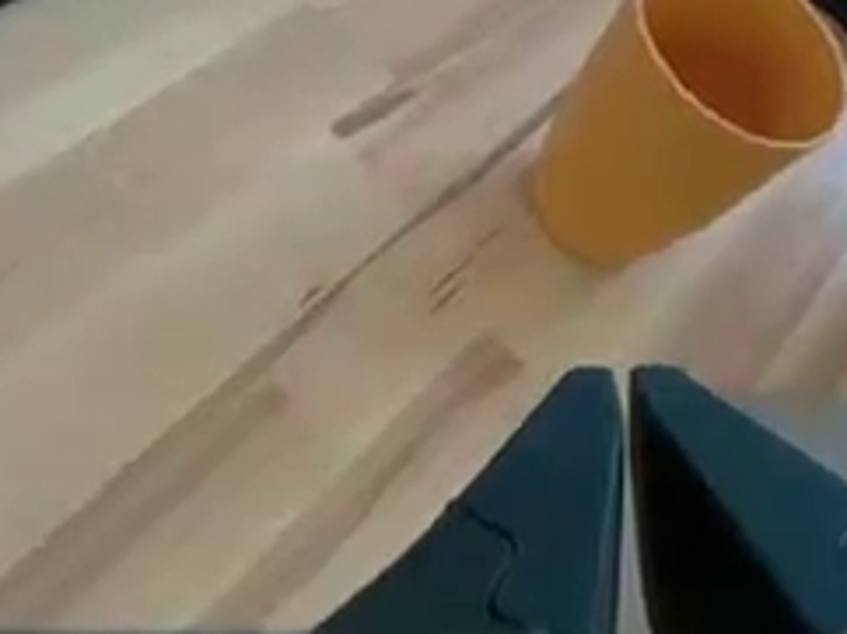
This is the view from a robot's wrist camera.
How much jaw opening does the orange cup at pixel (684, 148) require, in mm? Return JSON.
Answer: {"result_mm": 68}
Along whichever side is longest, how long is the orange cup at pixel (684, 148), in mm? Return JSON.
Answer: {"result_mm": 114}
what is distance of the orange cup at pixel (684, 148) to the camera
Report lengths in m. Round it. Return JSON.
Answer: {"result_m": 0.34}
